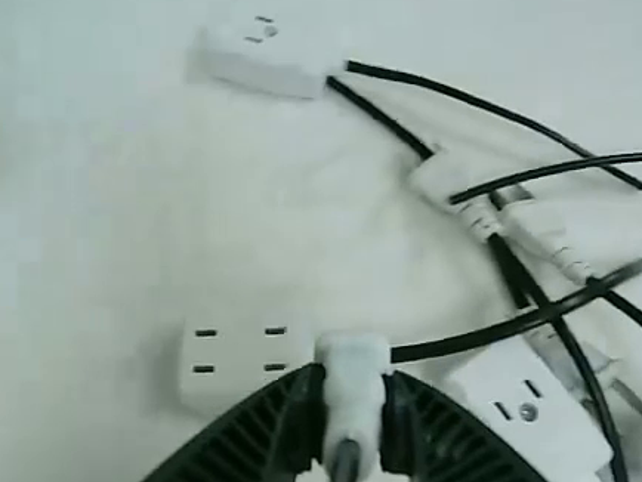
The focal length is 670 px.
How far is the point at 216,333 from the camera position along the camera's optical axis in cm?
22.2

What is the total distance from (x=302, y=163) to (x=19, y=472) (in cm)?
13.9

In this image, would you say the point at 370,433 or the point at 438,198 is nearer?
the point at 370,433

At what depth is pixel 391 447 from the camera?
4.77 inches

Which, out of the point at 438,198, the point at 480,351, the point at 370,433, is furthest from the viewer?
the point at 438,198

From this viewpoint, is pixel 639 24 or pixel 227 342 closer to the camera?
pixel 227 342

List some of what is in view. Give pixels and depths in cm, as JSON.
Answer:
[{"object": "white two-prong plug", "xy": [351, 383], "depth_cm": 13.0}, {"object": "white outlet block", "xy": [231, 364], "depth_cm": 21.7}, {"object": "corded socket", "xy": [255, 58], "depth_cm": 27.1}]

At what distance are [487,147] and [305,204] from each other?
0.075 m

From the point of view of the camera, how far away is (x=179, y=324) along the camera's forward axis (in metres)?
0.229

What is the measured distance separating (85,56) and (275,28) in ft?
0.256

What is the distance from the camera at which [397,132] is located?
0.854ft

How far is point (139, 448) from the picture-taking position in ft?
0.692

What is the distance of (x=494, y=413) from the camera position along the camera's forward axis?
192 millimetres

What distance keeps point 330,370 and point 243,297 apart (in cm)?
10.1

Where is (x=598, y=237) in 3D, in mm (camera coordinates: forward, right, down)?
(240, 103, -2)

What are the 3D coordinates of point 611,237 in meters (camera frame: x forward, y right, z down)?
(0.240, 0.108, -0.002)

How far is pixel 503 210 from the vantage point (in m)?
0.238

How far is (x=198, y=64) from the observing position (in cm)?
28.2
